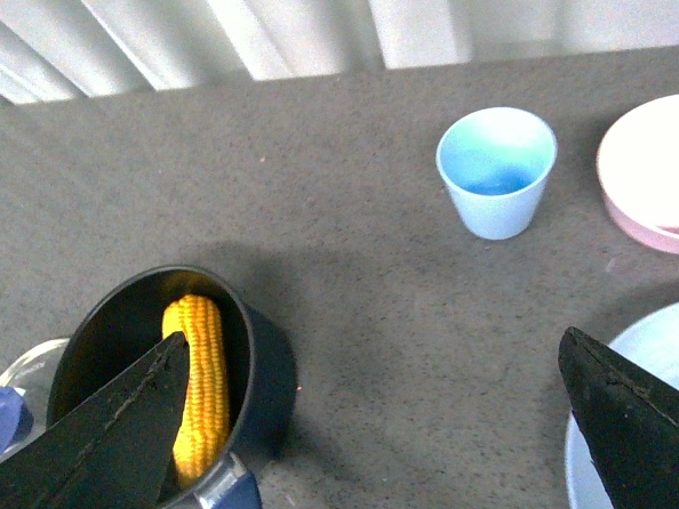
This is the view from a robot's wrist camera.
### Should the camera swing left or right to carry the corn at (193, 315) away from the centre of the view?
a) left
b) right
b)

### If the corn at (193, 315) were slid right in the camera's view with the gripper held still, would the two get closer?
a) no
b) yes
b)

